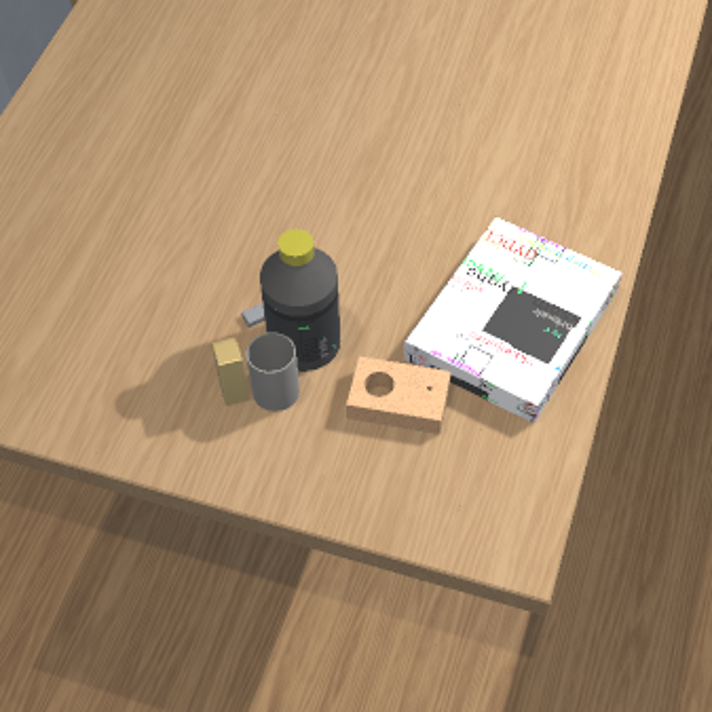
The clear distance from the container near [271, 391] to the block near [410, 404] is 1.9in.
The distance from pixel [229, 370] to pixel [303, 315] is 3.2in.
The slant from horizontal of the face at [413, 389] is 0 deg.
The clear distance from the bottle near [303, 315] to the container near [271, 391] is 0.2in.
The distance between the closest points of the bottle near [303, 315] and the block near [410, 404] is 1.1in.
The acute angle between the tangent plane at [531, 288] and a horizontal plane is 0 deg.
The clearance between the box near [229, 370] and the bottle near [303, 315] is 1.4in.
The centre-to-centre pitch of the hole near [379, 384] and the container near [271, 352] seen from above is 3.7in.
